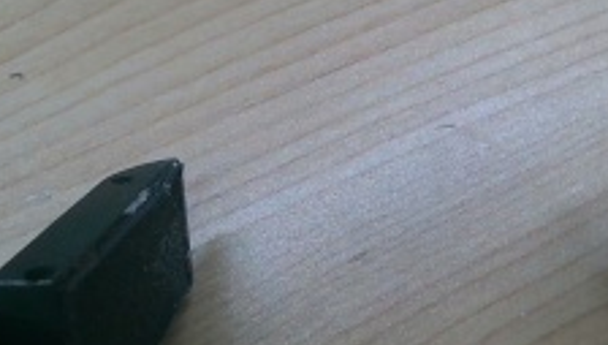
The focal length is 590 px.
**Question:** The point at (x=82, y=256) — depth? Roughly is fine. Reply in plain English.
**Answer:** From the look of it, the point at (x=82, y=256) is 7 cm from the camera.

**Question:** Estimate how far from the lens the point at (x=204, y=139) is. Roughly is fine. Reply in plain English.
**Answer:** The camera sees the point at (x=204, y=139) at a depth of 12 cm.

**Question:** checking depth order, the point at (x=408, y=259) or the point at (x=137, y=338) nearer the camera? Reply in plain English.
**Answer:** Between the point at (x=137, y=338) and the point at (x=408, y=259), the nearer to the camera turns out to be the point at (x=137, y=338).

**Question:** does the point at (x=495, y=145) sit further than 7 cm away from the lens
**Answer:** yes

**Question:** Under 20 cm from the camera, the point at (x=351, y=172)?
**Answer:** yes

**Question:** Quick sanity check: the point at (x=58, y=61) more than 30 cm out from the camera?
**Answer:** no

